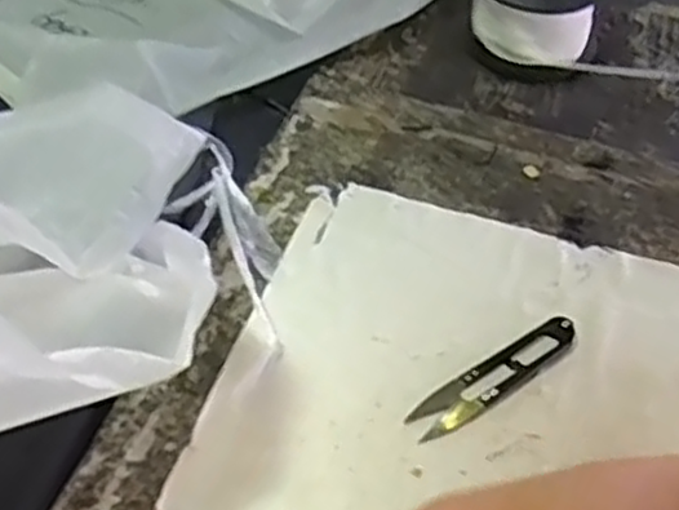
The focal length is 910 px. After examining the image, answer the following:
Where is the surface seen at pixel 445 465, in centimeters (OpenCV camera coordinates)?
(5.1, 10.0, 42.8)

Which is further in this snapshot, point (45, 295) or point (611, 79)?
point (611, 79)

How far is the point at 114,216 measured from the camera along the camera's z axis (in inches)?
16.01

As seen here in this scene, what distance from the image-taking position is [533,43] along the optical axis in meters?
0.609

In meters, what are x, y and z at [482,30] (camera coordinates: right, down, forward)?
(0.102, -0.161, 0.639)

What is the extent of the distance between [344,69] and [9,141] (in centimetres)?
27.3

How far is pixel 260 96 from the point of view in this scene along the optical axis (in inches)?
24.28

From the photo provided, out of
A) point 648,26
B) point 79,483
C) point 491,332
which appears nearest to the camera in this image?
point 79,483

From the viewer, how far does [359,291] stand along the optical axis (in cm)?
49.6

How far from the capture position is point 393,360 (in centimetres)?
46.8

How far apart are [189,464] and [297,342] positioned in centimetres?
8.2

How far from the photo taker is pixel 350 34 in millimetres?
639

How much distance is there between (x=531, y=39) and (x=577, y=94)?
1.97 inches

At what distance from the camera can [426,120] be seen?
0.590 m

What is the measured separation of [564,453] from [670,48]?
1.199 feet

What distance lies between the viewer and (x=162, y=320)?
36.1 cm

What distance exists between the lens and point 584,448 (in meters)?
0.437

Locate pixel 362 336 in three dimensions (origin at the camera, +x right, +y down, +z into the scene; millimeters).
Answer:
(12, 43, 478)

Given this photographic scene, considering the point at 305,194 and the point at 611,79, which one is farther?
the point at 611,79

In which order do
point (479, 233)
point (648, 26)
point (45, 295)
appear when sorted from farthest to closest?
1. point (648, 26)
2. point (479, 233)
3. point (45, 295)

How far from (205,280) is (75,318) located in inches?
2.09

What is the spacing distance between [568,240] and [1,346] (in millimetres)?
335

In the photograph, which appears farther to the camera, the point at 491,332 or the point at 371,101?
the point at 371,101
